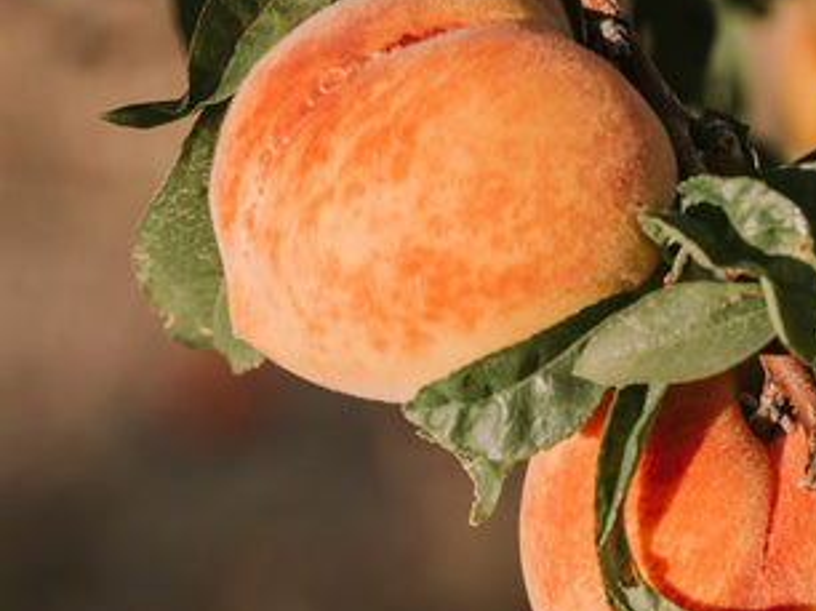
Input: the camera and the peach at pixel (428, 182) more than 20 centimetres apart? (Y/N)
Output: Y
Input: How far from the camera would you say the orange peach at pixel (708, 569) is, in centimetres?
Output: Close to 35 centimetres.
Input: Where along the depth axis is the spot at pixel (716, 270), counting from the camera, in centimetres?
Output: I'd estimate 31 centimetres.
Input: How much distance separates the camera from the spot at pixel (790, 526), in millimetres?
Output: About 349 millimetres.
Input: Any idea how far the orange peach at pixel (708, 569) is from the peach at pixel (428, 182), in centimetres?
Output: About 8 centimetres apart.
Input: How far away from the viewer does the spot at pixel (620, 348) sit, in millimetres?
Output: Its depth is about 314 millimetres.
